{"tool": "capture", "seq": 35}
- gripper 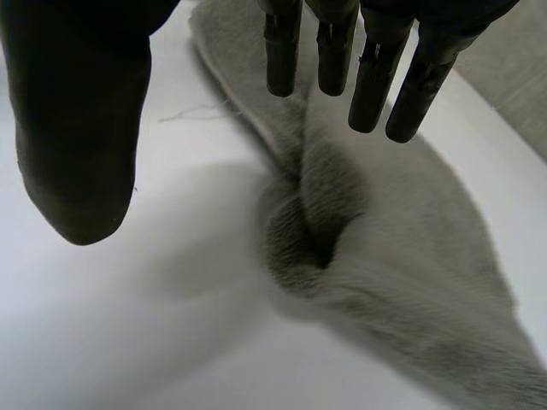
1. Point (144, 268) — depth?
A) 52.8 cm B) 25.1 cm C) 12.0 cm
B
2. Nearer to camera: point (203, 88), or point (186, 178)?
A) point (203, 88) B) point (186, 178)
B
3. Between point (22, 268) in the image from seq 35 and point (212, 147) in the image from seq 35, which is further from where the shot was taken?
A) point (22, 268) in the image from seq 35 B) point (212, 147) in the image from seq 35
B
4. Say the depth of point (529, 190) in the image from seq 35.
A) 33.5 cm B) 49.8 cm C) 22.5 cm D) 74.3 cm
B
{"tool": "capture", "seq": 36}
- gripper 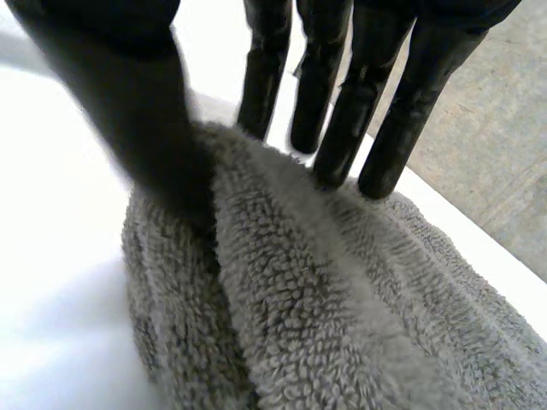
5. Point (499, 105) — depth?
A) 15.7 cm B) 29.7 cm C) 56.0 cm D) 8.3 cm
C
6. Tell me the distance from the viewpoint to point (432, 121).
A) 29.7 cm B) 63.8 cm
B
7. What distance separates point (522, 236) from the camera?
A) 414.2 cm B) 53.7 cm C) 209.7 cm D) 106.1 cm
B
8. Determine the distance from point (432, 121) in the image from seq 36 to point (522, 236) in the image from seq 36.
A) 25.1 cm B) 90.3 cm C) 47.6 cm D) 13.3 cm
A
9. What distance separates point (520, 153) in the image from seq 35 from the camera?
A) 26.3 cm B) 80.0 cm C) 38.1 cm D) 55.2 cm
D
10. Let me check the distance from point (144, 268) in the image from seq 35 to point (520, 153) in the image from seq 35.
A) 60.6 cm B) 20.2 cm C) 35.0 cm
A
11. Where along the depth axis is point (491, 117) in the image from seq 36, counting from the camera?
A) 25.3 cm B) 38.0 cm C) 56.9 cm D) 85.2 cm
C
